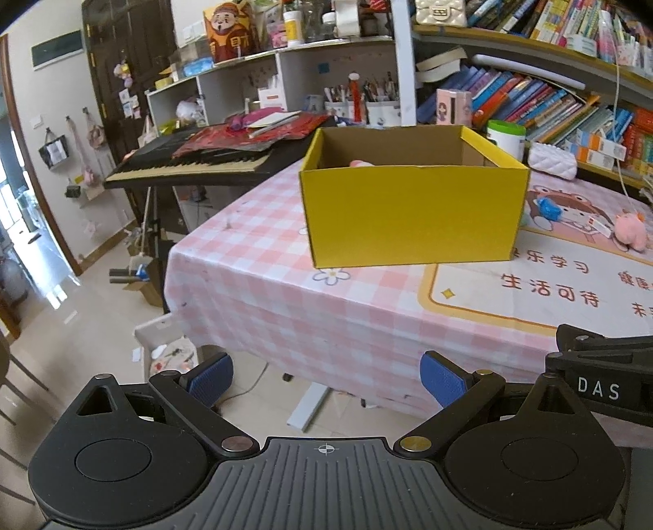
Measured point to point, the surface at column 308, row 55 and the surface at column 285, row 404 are 1.259m apart.
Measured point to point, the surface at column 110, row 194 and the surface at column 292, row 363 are 2.488m apart.
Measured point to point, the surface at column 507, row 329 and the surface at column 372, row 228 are 0.170m apart.
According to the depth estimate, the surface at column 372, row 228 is 0.309m from the camera.
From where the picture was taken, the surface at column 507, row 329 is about 0.251m away.
